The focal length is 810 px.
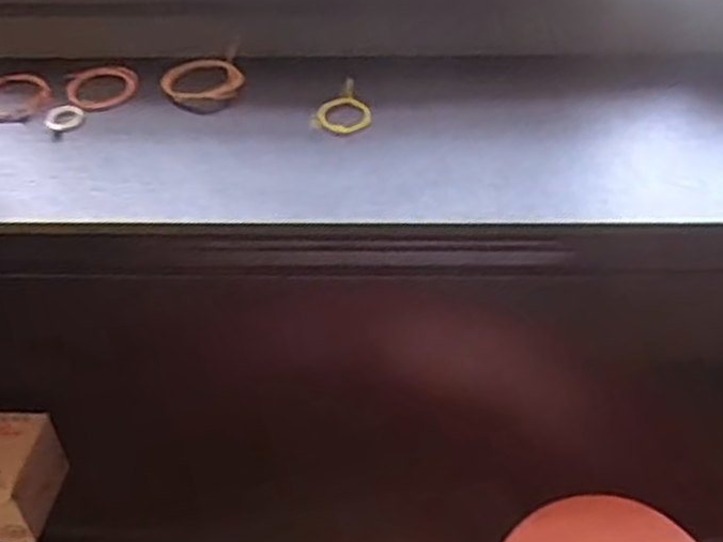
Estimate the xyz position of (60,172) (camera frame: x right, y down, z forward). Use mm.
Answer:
(-223, -71, 604)

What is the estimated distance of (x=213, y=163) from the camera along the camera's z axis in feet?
1.979

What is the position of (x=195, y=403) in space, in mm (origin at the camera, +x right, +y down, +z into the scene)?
(-271, 217, 1291)

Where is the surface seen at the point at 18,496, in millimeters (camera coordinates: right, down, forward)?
(-486, 321, 1111)

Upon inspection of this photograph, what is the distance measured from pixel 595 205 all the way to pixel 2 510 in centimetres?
93.7

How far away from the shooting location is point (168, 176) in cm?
59.2

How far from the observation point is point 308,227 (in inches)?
22.40

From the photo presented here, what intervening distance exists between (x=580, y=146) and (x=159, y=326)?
826 millimetres

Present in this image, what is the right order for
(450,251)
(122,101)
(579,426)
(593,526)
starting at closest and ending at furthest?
1. (593,526)
2. (450,251)
3. (122,101)
4. (579,426)

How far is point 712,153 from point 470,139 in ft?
0.590

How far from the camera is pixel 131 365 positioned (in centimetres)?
125.5

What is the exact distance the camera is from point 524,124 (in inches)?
25.04

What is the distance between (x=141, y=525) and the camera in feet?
4.149

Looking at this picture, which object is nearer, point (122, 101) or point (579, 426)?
point (122, 101)

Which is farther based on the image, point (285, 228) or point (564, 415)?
point (564, 415)

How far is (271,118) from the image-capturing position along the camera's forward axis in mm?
643

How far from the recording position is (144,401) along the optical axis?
1.268m

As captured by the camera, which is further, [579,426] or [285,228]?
[579,426]

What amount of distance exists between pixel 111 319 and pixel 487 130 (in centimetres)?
80.1

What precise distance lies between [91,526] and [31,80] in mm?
802

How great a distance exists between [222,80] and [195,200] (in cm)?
14.6

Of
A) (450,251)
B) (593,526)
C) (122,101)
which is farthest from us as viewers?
(122,101)

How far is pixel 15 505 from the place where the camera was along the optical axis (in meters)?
1.103
